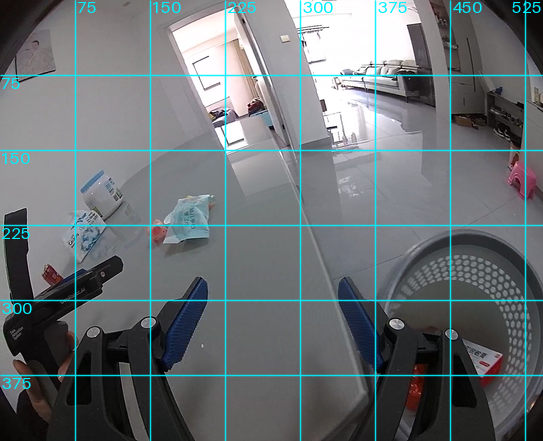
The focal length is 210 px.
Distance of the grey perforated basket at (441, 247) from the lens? I'd estimate 0.18 meters.
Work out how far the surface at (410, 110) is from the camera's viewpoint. Roughly 2.54 meters from the viewpoint.
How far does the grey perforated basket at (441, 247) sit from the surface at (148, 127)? It's about 2.05 meters.
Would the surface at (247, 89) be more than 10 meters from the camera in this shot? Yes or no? No
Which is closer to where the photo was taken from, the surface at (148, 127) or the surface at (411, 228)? It's the surface at (411, 228).
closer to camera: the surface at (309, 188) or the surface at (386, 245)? The surface at (386, 245) is closest.
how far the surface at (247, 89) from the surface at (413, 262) My estimate is 6.21 meters.
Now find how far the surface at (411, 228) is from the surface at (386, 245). approx 0.22 meters
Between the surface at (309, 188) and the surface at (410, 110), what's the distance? About 2.83 meters, straight-line.
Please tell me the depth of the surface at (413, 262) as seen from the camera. Maybe 0.18 meters.
